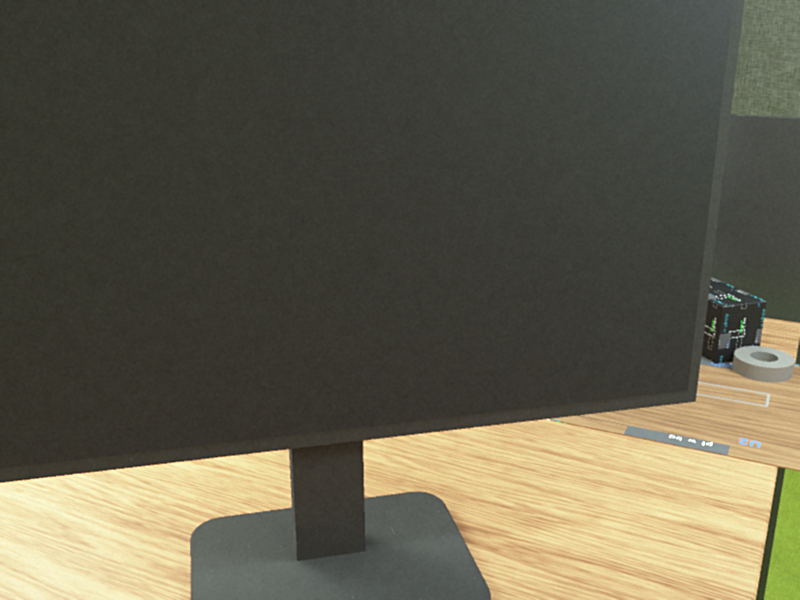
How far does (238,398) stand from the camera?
60.1 centimetres

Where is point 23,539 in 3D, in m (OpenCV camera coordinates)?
(-0.318, 0.202, 0.713)

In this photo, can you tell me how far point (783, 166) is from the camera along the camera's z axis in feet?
4.131

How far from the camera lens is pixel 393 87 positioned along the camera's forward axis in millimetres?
557

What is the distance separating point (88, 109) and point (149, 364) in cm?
17.3

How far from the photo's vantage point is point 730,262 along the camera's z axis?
1.334 metres

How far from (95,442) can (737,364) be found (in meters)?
0.761

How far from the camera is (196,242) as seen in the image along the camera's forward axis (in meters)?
0.559

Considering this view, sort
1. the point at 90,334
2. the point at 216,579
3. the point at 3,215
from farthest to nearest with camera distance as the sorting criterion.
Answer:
the point at 216,579
the point at 90,334
the point at 3,215

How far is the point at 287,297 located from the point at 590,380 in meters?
0.251

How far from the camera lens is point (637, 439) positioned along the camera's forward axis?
2.870 feet

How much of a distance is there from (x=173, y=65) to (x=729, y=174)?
39.78 inches

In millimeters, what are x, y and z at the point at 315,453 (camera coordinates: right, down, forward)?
(-64, 117, 641)

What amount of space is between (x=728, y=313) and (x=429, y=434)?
420 millimetres

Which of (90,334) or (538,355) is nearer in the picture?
(90,334)

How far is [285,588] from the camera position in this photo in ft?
2.088

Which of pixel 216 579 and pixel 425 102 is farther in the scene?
pixel 216 579

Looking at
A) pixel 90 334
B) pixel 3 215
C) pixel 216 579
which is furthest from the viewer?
pixel 216 579

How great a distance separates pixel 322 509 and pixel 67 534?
234 millimetres

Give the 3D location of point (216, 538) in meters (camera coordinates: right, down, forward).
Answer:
(-0.151, 0.197, 0.697)

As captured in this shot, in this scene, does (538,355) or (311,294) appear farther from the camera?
(538,355)

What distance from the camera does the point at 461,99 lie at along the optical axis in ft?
1.871

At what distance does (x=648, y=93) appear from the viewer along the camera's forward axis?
0.600 m
